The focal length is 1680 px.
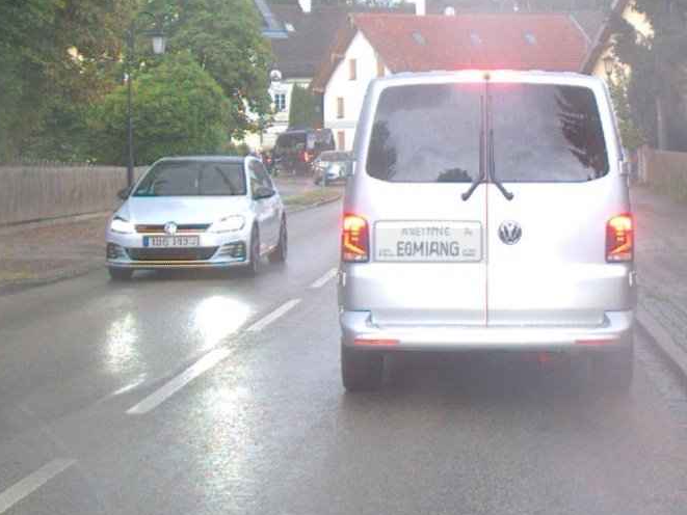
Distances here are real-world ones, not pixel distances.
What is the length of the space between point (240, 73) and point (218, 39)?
1.49 m

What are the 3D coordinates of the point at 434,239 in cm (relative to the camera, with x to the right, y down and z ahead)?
(54, -10, 986)

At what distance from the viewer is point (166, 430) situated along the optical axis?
9.45 metres

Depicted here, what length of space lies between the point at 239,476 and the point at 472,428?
6.80 ft

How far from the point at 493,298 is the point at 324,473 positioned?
83.8 inches

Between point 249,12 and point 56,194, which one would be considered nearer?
point 56,194

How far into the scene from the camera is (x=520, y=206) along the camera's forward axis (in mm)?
9817

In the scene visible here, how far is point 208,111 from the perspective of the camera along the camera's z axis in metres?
56.3

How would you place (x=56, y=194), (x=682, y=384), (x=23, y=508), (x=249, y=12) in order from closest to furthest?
(x=23, y=508), (x=682, y=384), (x=56, y=194), (x=249, y=12)

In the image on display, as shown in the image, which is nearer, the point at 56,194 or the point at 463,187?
the point at 463,187

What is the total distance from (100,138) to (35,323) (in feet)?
149

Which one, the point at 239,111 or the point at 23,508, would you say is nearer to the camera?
the point at 23,508

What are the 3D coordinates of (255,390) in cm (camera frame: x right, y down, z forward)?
(-56, 81, 1089)

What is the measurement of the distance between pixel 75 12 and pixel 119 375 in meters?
21.4

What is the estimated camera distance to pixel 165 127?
56.0 metres

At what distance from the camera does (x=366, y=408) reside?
9973 millimetres

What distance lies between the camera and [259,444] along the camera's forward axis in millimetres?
9336

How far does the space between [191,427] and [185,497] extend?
1995 mm

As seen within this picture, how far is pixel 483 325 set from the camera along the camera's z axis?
9834 millimetres

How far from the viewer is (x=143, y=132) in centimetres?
5608

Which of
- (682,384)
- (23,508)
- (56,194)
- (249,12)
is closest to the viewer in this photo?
(23,508)

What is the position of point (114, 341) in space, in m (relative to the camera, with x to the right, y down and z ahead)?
(-1.83, 0.63, 13.80)

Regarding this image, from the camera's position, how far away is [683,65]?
4051 centimetres
